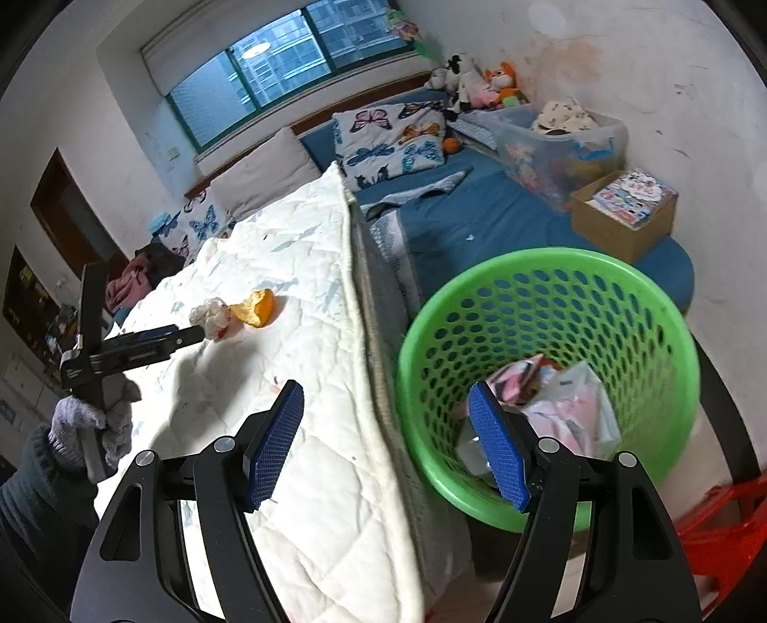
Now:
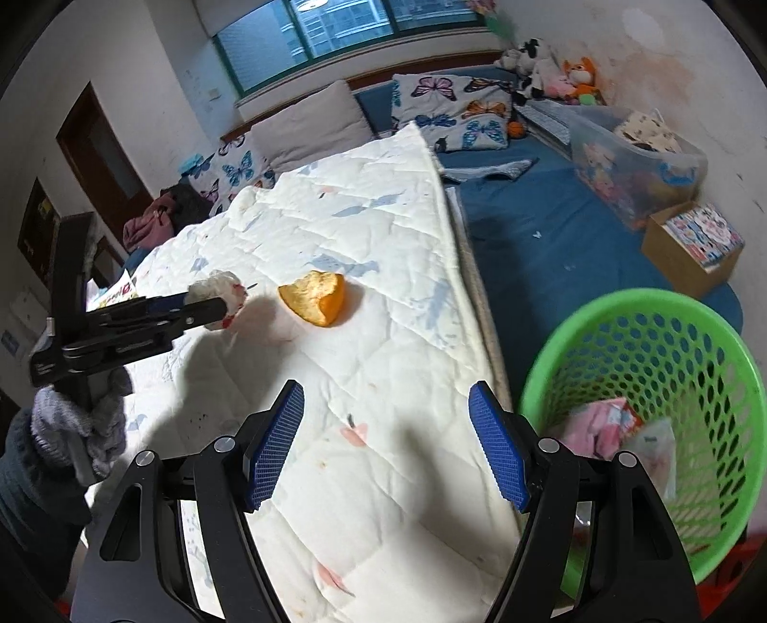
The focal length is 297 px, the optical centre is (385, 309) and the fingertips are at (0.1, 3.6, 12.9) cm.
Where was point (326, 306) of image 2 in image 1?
[259, 311]
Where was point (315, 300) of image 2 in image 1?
[253, 309]
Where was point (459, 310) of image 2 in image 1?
[345, 296]
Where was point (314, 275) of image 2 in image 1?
[255, 294]
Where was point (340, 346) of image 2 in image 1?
[270, 336]
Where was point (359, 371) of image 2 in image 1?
[281, 348]
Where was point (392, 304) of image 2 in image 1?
[304, 303]
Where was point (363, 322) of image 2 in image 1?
[285, 317]
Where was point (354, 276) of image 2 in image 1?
[282, 291]
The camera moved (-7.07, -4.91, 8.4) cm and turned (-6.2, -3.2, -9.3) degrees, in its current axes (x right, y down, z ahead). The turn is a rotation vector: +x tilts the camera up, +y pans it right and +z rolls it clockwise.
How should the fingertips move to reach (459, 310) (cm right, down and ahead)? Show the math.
In image 1: (345, 296)
Lens distortion: small
Without the rotation = (345, 296) rotated by (6.2, 3.2, 9.3) degrees = (367, 259)
Shift in x = 367 - 459 = -92 px
Pixels from centre = 367 - 385 = -18 px
Depth = (focal length * move right - pixels from centre * move ahead) / shift = (297 * (-7.07) - (-18) * 8.4) / (-92) = (-2099.79 - (-151.2)) / (-92) = -1948.59 / (-92) = 21.2 cm
Right of the camera = (x - centre x) * depth / focal length = (459 - 385) * 21.2 / 297 = 5.3 cm
Down from the camera = (y - centre y) * depth / focal length = (310 - 309) * 21.2 / 297 = 0.1 cm
Offset = (right, down, depth) - fingertips = (5.3, 0.1, 21.2) - (0.1, 3.6, 12.9) = (5.2, -3.5, 8.3) cm
Would the fingertips close on that exact spot? no
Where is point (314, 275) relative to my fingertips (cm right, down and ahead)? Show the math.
In image 1: (255, 294)
Lens distortion: too large to triangulate
Depth by eye ~ 25.3 cm
Right of the camera ~ -6.2 cm
Down from the camera ~ -3.0 cm
Offset = (right, down, depth) - fingertips = (-6.2, -3.0, 25.3) - (0.1, 3.6, 12.9) = (-6.3, -6.6, 12.4) cm
Would the fingertips close on that exact spot? no
